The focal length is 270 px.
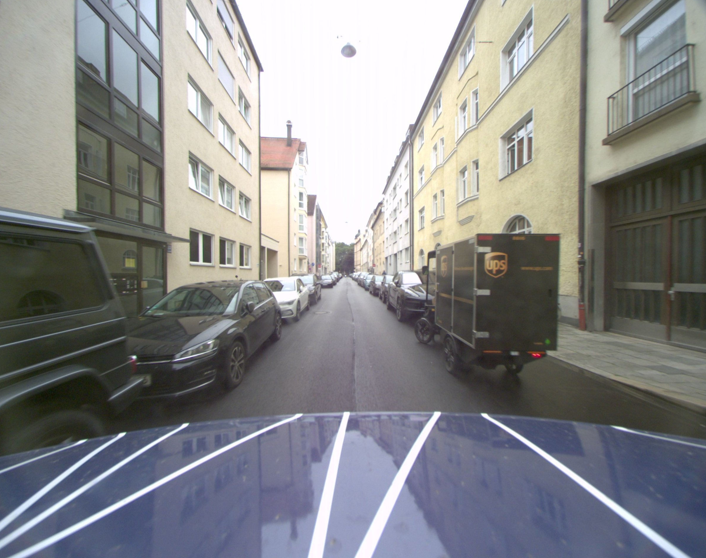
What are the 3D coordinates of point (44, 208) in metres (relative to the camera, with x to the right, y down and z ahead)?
(-5.79, -1.31, 4.88)

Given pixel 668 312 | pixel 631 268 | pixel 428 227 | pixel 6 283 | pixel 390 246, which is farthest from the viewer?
pixel 390 246

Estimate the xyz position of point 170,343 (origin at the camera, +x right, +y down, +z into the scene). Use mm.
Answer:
(-2257, 789, 3258)

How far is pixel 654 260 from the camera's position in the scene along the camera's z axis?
567 centimetres

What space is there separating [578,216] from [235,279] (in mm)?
12147

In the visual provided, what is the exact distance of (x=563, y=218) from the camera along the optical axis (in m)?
7.41

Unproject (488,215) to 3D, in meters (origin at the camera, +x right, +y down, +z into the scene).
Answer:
(5.64, -2.65, 11.39)

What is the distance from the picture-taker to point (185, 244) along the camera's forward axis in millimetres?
8216

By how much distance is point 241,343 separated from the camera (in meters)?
3.95

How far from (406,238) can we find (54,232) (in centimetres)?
2418

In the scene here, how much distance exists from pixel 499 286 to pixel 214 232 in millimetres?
11326

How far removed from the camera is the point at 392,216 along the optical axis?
34913mm

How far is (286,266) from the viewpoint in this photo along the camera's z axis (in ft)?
90.5

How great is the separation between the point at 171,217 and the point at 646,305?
1272 cm

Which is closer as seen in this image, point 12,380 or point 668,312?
point 12,380

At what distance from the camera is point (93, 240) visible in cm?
582

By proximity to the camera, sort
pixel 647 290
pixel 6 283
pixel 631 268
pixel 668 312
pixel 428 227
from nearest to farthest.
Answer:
pixel 668 312 < pixel 647 290 < pixel 631 268 < pixel 6 283 < pixel 428 227

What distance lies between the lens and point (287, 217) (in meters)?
27.5

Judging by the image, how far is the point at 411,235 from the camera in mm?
24352

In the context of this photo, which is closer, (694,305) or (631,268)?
(694,305)

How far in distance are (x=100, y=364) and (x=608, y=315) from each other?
918 cm

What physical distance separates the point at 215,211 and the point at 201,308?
7.23m

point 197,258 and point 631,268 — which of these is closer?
point 631,268
